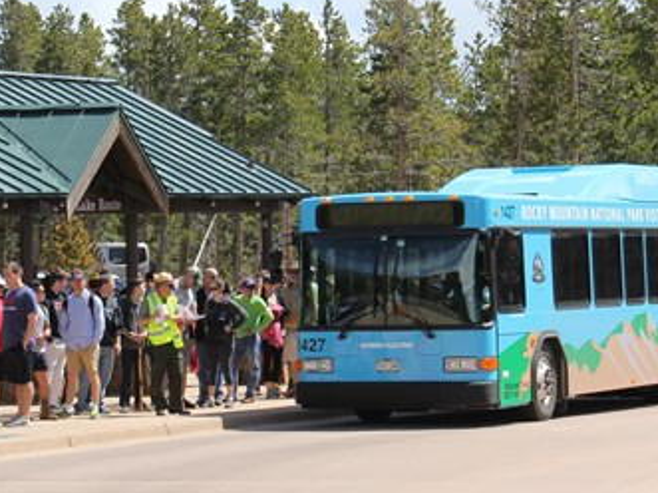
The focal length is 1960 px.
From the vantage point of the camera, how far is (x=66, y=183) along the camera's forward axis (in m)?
27.3

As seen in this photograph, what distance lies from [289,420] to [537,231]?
4345mm

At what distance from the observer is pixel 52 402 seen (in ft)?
86.9

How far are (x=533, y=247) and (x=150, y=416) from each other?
5.36m

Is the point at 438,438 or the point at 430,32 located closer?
the point at 438,438

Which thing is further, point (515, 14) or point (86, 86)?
point (515, 14)

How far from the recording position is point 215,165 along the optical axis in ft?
105

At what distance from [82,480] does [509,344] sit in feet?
25.0

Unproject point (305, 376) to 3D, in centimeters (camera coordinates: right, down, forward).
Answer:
(-30, 163, 2454)

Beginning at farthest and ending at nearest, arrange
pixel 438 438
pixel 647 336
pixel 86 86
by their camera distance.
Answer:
pixel 86 86
pixel 647 336
pixel 438 438

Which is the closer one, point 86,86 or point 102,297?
point 102,297

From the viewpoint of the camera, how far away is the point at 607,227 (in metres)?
27.0

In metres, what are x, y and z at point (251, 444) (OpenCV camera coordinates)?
(-0.88, 2.25, 22.21)

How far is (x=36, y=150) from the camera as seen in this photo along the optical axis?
92.9 ft

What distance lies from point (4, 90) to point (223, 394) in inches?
256

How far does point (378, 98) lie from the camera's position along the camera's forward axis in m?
75.3

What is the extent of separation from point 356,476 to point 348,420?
27.7 feet

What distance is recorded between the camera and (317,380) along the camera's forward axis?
24.4 m

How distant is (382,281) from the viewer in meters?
24.2

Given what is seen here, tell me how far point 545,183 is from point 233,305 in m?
4.57

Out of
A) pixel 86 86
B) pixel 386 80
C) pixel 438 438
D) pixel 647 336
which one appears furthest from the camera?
pixel 386 80

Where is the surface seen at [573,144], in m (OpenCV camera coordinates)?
(8.92, -3.74, 71.98)

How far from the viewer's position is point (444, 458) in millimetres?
19798
